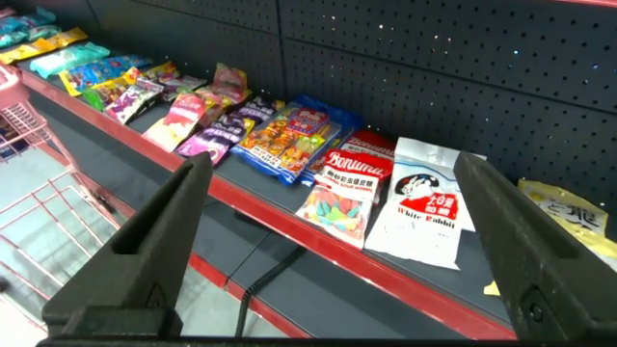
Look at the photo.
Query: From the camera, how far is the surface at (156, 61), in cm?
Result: 104.1
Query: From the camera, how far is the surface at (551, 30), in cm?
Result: 44.9
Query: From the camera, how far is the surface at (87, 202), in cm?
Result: 119.2
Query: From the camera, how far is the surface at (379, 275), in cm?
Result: 49.5
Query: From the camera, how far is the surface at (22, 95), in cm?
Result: 49.9
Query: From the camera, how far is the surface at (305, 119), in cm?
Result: 69.9
